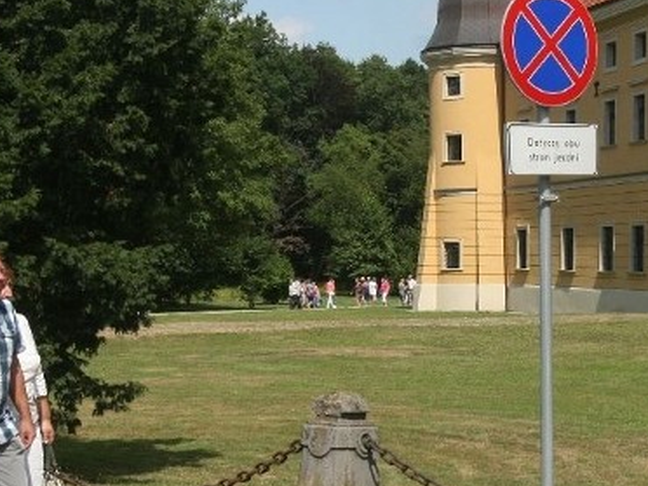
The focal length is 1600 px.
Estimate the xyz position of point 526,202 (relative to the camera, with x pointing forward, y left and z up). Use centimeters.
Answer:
(6861, -873, 173)

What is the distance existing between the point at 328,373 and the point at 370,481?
25.2m

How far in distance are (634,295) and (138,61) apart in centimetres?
4328

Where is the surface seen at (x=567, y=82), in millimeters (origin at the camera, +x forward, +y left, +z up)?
(9944, -1517, 1003)

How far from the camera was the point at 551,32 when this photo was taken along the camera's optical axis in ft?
32.2

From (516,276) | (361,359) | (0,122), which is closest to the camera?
(0,122)

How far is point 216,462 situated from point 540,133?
12.1 m

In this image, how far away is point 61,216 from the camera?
17.9 metres

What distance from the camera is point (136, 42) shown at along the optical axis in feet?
58.2

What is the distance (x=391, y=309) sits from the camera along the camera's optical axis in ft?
243

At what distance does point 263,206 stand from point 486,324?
11.6 meters

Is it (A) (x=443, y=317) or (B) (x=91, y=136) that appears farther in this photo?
(A) (x=443, y=317)

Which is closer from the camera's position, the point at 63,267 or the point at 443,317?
the point at 63,267

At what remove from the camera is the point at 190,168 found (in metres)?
18.9

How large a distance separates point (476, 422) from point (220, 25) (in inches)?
368

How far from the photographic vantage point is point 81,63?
57.1 ft

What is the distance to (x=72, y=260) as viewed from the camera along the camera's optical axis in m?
17.0

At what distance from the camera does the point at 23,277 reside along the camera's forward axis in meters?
16.8

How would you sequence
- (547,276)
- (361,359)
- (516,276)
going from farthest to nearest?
(516,276) → (361,359) → (547,276)

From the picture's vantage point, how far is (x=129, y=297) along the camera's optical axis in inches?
680

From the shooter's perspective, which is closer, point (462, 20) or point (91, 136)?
point (91, 136)

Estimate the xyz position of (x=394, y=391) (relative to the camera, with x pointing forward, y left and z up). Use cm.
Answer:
(3193, -141, -296)

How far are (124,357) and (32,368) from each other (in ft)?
109
